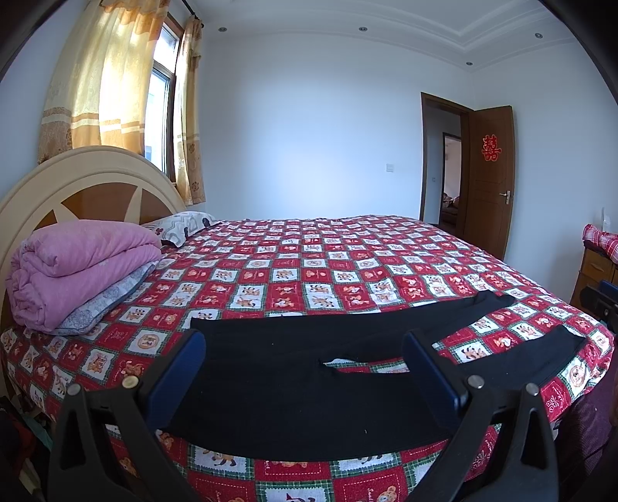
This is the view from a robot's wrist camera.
Prompt: Please tell me the depth of the open door as seen from the camera. (in feet) Leave out the unit.
Response: 6.6

Prompt: How far into the scene is the spot at pixel (218, 109), counting from the camera? (in feet) Leave out the unit.
Response: 6.7

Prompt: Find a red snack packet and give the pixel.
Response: Not in this picture.

